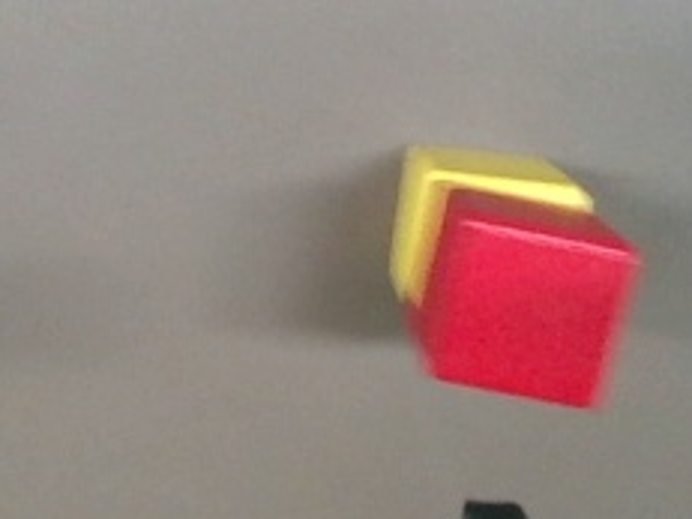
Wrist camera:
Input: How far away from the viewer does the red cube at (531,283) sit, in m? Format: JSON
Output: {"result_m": 0.320}
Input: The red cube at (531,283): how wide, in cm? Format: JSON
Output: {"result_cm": 5.3}
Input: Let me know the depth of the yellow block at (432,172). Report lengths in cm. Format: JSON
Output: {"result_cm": 37.6}
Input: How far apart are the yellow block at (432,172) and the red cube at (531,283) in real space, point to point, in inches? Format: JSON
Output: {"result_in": 2.5}
